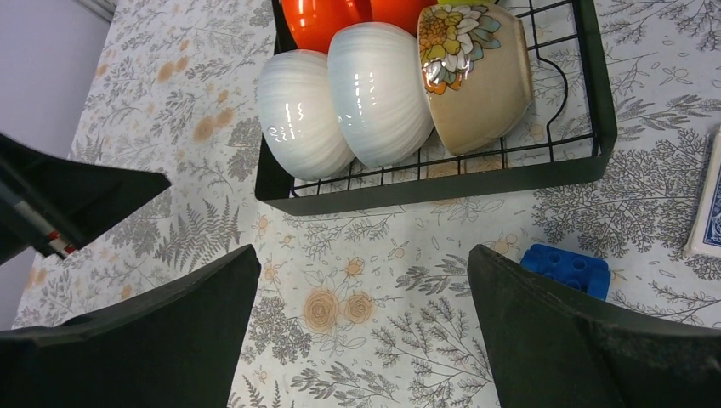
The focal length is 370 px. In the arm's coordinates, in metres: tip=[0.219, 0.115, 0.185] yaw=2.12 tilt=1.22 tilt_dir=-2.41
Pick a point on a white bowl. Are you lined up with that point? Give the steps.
White bowl: pixel (374, 63)
Spot straight below the gripper: (464, 289)
Gap right in the picture: about -0.023 m
Gap up in the picture: about 0.146 m
Picture right, in the arm's axes = (cos(yaw), sin(yaw)) = (cos(2.12), sin(2.12)) = (-0.522, 0.853)
Picture up, in the arm's axes = (-sin(yaw), cos(yaw)) = (-0.853, -0.522)
Move = gap right * picture right + gap up * picture up = -0.023 * (-0.522, 0.853) + 0.146 * (-0.853, -0.522) = (-0.113, -0.096) m
New position = tip + move = (0.219, 0.115) + (-0.113, -0.096) = (0.106, 0.019) m
Length of the move = sqrt((-0.113)^2 + (-0.096)^2) = 0.148 m
Lined up (within 0.02 m)? 0.148 >= 0.02, so no
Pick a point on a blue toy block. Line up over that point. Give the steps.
Blue toy block: pixel (579, 271)
Spot straight below the gripper: (464, 289)
Gap right in the picture: about 0.084 m
Gap up in the picture: about 0.006 m
Picture right, in the arm's axes = (cos(yaw), sin(yaw)) = (cos(2.12), sin(2.12)) = (-0.522, 0.853)
Picture up, in the arm's axes = (-sin(yaw), cos(yaw)) = (-0.853, -0.522)
Move = gap right * picture right + gap up * picture up = 0.084 * (-0.522, 0.853) + 0.006 * (-0.853, -0.522) = (-0.049, 0.069) m
New position = tip + move = (0.219, 0.115) + (-0.049, 0.069) = (0.170, 0.184) m
Length of the move = sqrt((-0.049)^2 + 0.069^2) = 0.085 m
Lined up to begin with (within 0.02 m)? 0.085 >= 0.02, so no
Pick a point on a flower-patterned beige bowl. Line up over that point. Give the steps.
Flower-patterned beige bowl: pixel (472, 37)
Spot straight below the gripper: (464, 289)
Gap right in the picture: about 0.043 m
Gap up in the picture: about 0.145 m
Picture right, in the arm's axes = (cos(yaw), sin(yaw)) = (cos(2.12), sin(2.12)) = (-0.522, 0.853)
Picture up, in the arm's axes = (-sin(yaw), cos(yaw)) = (-0.853, -0.522)
Move = gap right * picture right + gap up * picture up = 0.043 * (-0.522, 0.853) + 0.145 * (-0.853, -0.522) = (-0.146, -0.039) m
New position = tip + move = (0.219, 0.115) + (-0.146, -0.039) = (0.073, 0.076) m
Length of the move = sqrt((-0.146)^2 + (-0.039)^2) = 0.151 m
Lined up to begin with (within 0.02 m)? 0.151 >= 0.02, so no
